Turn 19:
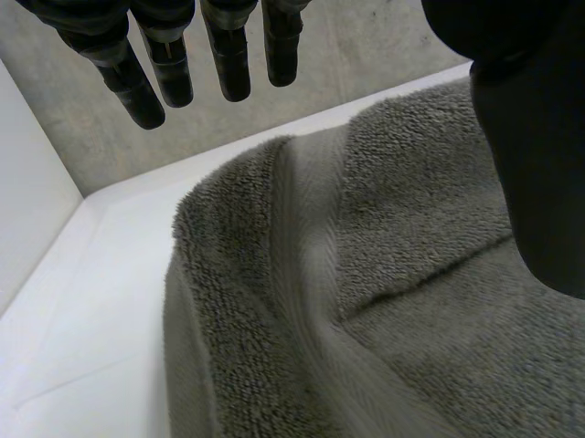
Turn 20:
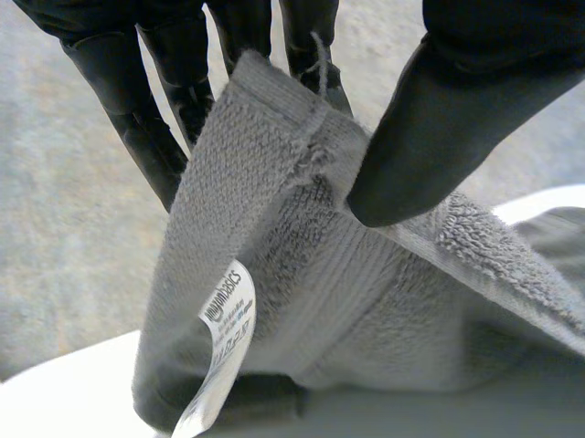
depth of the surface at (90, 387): 42.8 cm.
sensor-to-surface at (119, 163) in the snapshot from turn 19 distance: 68.9 cm.
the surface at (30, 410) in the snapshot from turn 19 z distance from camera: 26.0 cm.
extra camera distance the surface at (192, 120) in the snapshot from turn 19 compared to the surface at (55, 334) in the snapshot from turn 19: 37.3 cm.
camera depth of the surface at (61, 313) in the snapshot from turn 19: 35.0 cm.
